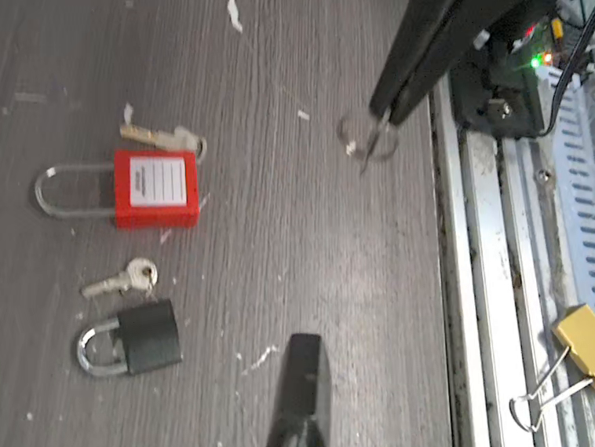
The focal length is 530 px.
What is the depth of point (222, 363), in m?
0.29
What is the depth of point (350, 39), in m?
0.40
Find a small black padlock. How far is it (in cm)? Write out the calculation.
Pixel: (143, 327)
Opposite edges: (76, 357), (176, 329)
Apparent size = √((176 - 76)² + (357 - 329)²) = 104 px
Actual size ≈ 5.4 cm
Depth = focal length × actual size / apparent size = 530 × 5.4 / 104 = 27.5 cm
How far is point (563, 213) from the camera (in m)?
0.38
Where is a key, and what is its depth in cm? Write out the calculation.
Pixel: (169, 141)
Opposite edges: (125, 124), (206, 148)
Apparent size = √((206 - 125)² + (148 - 124)²) = 84 px
Actual size ≈ 5.1 cm
Depth = focal length × actual size / apparent size = 530 × 5.1 / 84 = 32.2 cm
